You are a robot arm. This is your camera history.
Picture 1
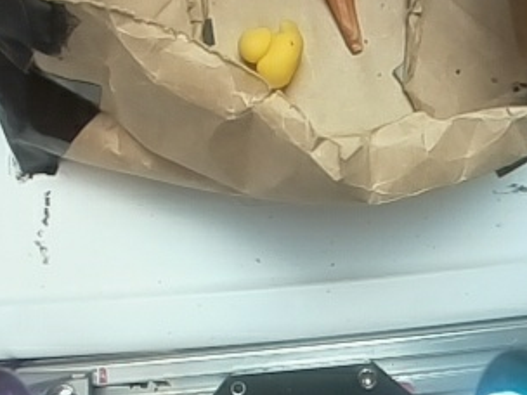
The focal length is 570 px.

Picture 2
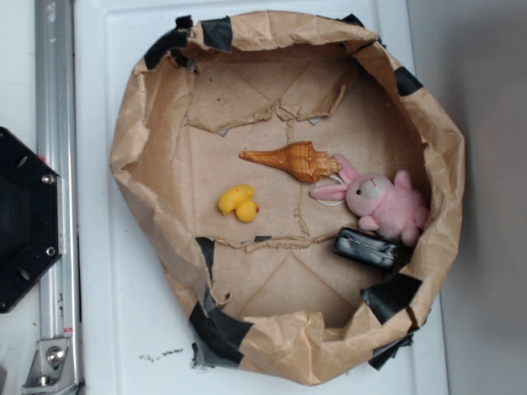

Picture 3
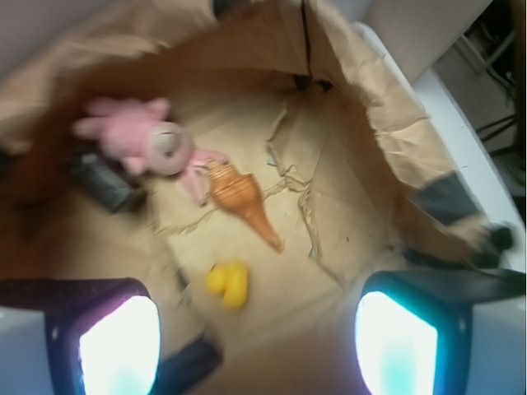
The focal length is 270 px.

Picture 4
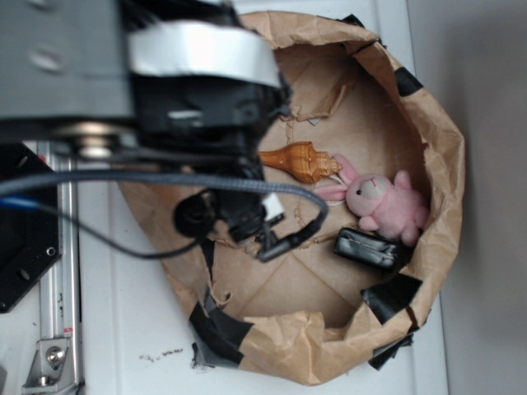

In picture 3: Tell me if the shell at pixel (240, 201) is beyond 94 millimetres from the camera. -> yes
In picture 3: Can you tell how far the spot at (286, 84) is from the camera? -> approx. 216 millimetres
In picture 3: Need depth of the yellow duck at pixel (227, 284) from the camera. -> approx. 186 millimetres
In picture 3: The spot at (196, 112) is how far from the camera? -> approx. 215 millimetres
